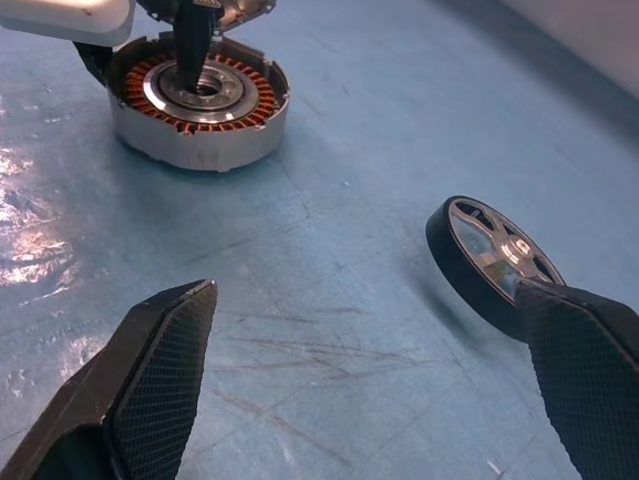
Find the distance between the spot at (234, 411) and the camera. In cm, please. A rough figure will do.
~16 centimetres

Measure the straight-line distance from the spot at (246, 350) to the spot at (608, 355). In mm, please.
~136 millimetres

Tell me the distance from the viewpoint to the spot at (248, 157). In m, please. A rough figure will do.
~0.24 metres

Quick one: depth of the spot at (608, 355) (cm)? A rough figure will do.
~7 centimetres

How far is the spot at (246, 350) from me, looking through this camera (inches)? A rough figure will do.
~7 inches

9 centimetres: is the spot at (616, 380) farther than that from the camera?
no

